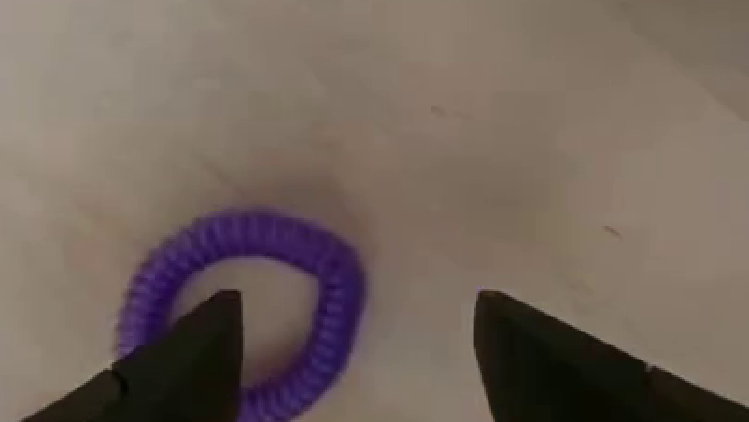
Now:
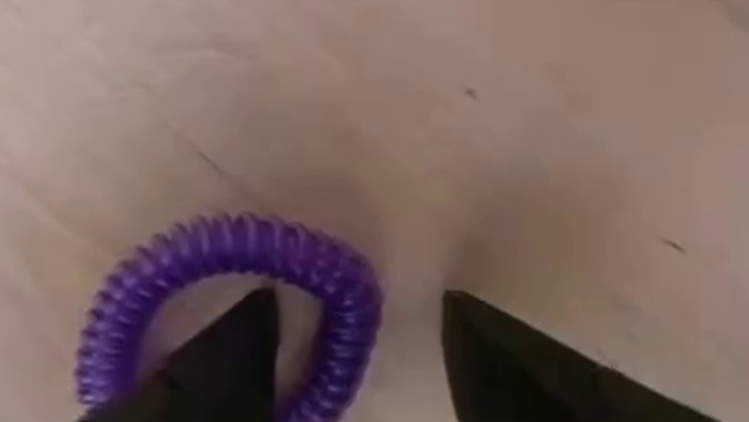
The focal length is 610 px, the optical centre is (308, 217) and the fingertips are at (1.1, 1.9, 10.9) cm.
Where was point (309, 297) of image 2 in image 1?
[306, 277]
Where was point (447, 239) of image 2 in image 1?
[420, 228]
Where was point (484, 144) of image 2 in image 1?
[446, 151]
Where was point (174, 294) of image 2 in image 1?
[194, 273]
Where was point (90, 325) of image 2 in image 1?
[128, 301]
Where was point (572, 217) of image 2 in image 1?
[522, 208]
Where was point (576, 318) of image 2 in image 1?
[540, 295]
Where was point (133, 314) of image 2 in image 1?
[160, 291]
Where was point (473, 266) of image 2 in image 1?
[442, 249]
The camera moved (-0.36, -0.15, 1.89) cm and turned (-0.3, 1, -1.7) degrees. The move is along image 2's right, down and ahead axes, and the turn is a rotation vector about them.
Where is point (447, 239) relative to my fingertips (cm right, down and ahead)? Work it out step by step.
Match in image 1: (420, 228)
Lens distortion: small
Corrected for the turn = (420, 228) rotated by (0.3, -1, 1.7) degrees = (409, 228)
Shift in x = 409 − 447 = -38 px
Pixels from centre = 409 − 308 = 101 px
Depth = (focal length × move right − pixels from centre × move ahead) / shift = (610 × (-0.36) − 101 × 1.89) / (-38) = (-219.6 − 190.89) / (-38) = -410.49 / (-38) = 10.8 cm
Right of the camera = (x − centre x) × depth / focal length = (447 − 308) × 10.8 / 610 = 2.5 cm
Down from the camera = (y − centre y) × depth / focal length = (239 − 217) × 10.8 / 610 = 0.4 cm
From the fingertips = (right, down, depth) − fingertips = (2.5, 0.4, 10.8) − (1.1, 1.9, 10.9) = (1.4, -1.5, -0.1) cm
Between the fingers? maybe
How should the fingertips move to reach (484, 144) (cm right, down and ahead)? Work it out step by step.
Match in image 1: (446, 151)
Lens distortion: small
Corrected for the turn = (446, 151) rotated by (0.3, -1, 1.7) degrees = (437, 152)
Shift in x = 437 − 484 = -47 px
Pixels from centre = 437 − 308 = 129 px
Depth = (focal length × move right − pixels from centre × move ahead) / shift = (610 × (-0.36) − 129 × 1.89) / (-47) = (-219.6 − 243.81) / (-47) = -463.41 / (-47) = 9.9 cm
Right of the camera = (x − centre x) × depth / focal length = (484 − 308) × 9.9 / 610 = 2.9 cm
Down from the camera = (y − centre y) × depth / focal length = (144 − 217) × 9.9 / 610 = -1.2 cm
From the fingertips = (right, down, depth) − fingertips = (2.9, -1.2, 9.9) − (1.1, 1.9, 10.9) = (1.8, -3.1, -1.0) cm
Between the fingers? no
